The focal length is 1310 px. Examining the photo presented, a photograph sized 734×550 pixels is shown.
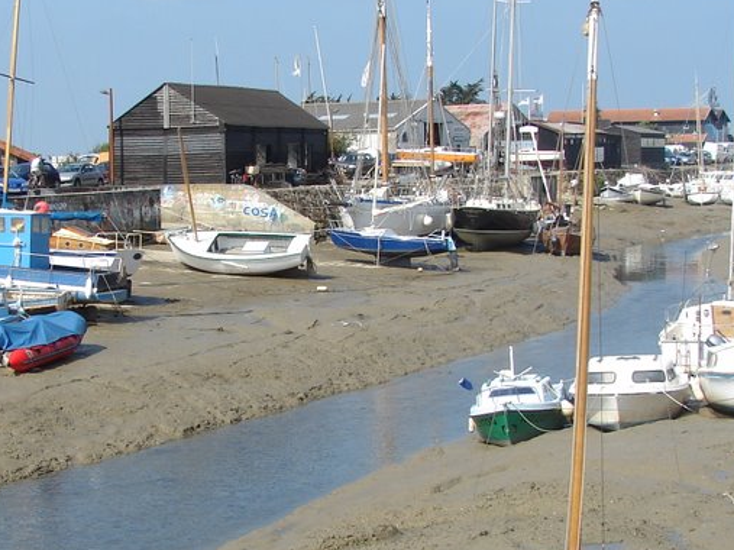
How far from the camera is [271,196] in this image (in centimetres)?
5611

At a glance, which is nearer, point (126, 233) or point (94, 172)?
point (126, 233)

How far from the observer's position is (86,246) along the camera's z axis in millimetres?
37357

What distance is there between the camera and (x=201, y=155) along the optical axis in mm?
62124

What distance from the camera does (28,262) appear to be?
112 ft

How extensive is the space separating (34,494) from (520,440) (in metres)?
8.64

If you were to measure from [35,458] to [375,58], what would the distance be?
1392 inches

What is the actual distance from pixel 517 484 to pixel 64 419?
31.2 feet

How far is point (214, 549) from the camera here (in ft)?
60.3

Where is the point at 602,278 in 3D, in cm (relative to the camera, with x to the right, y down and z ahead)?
(969, 18, 5521)

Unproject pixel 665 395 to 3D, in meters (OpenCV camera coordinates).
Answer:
(5.53, 2.26, 24.92)

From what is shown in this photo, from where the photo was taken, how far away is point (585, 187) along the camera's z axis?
901 centimetres

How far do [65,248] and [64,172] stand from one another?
87.0 ft

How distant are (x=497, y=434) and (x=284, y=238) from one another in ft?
75.3

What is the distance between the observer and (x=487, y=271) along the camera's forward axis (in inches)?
2009

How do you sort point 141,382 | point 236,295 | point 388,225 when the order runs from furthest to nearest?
point 388,225, point 236,295, point 141,382

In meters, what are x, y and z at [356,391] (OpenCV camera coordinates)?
(-0.24, 2.73, 30.76)

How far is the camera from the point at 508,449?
76.5ft

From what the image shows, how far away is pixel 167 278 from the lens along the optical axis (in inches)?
1675

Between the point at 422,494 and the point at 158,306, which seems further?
the point at 158,306

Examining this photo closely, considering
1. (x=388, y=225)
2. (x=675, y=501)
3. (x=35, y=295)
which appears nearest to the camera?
(x=675, y=501)

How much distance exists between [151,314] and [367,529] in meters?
17.8

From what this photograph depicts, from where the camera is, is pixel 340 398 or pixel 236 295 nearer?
pixel 340 398
